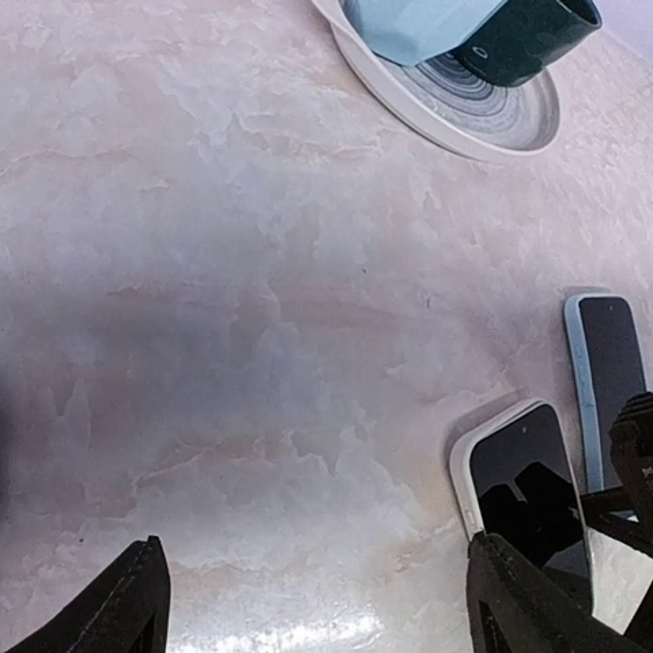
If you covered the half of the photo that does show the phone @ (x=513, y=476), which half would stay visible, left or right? left
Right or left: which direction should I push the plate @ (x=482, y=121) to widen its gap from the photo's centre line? right
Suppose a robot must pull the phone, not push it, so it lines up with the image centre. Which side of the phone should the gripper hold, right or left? left
